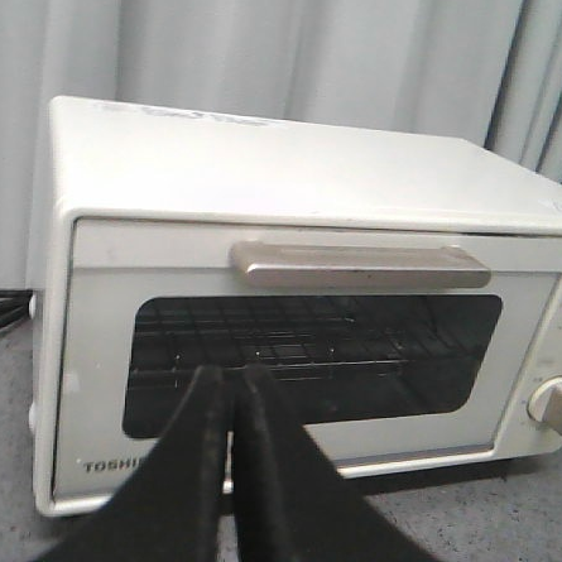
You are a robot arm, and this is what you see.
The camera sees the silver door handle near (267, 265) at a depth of 28.7 cm.
